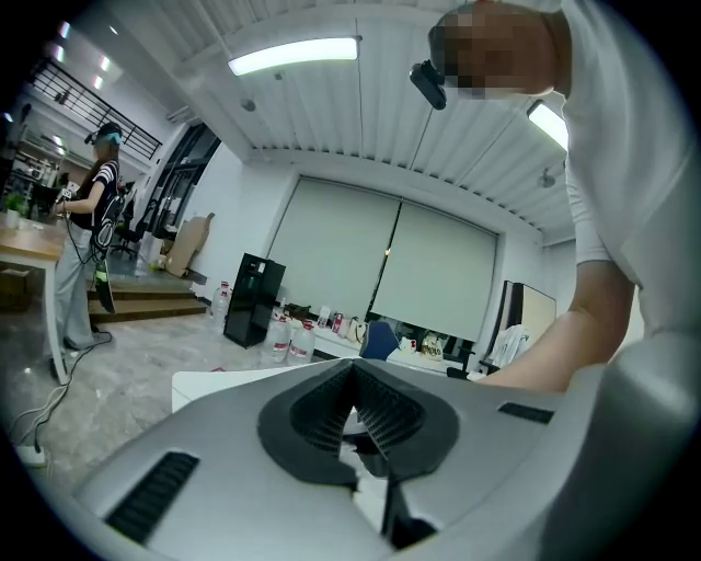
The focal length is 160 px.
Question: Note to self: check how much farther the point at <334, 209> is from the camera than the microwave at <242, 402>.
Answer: I don't see the microwave anywhere in the frame.

